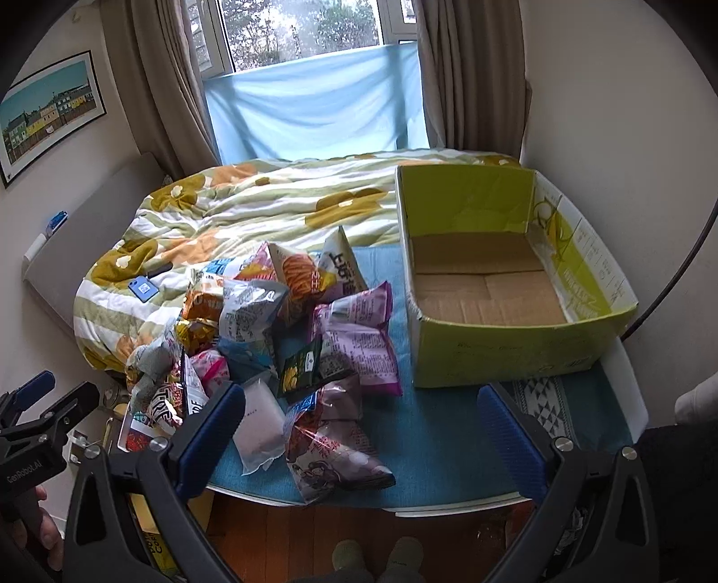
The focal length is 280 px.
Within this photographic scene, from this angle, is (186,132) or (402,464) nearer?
(402,464)

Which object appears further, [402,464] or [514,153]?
[514,153]

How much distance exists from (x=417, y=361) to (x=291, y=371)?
13.8 cm

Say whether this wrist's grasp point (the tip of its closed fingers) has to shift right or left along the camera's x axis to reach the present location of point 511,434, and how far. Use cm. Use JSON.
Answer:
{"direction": "right", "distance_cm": 5.1}

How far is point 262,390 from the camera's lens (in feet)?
0.914

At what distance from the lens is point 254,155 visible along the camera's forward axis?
1372 millimetres

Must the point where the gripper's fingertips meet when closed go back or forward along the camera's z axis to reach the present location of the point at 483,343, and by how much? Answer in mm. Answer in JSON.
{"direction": "forward", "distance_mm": 64}

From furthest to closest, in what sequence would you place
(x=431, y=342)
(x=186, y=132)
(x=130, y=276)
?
(x=186, y=132) → (x=130, y=276) → (x=431, y=342)

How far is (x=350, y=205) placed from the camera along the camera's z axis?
0.841 metres

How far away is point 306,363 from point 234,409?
0.167 m

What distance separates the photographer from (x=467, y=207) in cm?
40.4

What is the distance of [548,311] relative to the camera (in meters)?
0.303

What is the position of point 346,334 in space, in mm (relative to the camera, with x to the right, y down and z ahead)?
(-13, 28, 260)

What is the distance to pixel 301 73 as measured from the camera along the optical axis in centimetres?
102.2

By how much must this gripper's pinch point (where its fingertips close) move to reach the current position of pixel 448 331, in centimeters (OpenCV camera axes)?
(6.1, -1.8, 6.1)

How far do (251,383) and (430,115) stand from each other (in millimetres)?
1381

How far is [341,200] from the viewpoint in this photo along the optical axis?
2.940 ft

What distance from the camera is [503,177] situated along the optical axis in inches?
14.30

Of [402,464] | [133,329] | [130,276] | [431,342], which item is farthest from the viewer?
[130,276]

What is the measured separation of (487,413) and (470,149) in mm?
1516

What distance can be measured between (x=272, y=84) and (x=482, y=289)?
1.490 m

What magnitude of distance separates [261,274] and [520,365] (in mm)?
323

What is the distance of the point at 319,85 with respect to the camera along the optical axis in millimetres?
1079

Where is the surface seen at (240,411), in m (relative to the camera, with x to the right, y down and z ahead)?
(-0.051, 0.045, 0.102)

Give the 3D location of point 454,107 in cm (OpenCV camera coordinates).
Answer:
(45.9, -96.6, 103.0)

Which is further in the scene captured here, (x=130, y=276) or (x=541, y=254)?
(x=130, y=276)

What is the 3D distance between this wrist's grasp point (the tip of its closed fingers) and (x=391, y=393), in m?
0.121
